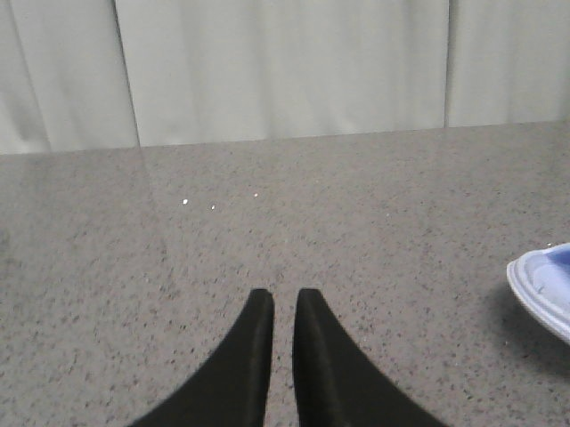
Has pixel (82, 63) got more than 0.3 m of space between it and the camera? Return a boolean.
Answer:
True
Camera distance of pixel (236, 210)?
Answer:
0.423 m.
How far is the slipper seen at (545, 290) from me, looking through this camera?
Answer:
0.233 m.
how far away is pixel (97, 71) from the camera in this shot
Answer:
0.556 m.
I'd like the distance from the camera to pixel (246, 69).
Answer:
0.577 m.
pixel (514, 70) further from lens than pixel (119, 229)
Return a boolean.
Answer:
True
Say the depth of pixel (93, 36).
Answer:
0.538 m.
